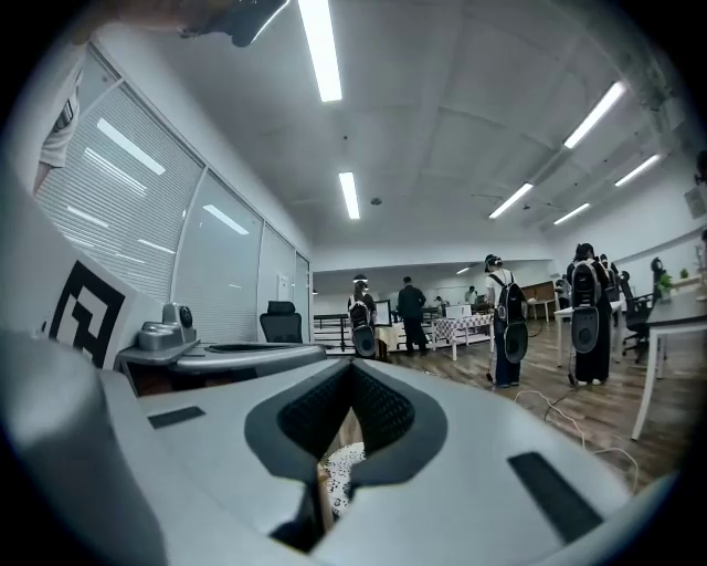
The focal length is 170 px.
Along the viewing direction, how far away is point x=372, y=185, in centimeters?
~326.4 centimeters
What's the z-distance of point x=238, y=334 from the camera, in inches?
~59.0 inches
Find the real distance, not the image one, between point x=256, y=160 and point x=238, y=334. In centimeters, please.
~235.2 centimeters
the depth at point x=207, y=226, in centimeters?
~117.5 centimeters
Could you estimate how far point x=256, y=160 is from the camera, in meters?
~1.916 meters
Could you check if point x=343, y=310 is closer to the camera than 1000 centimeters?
Yes
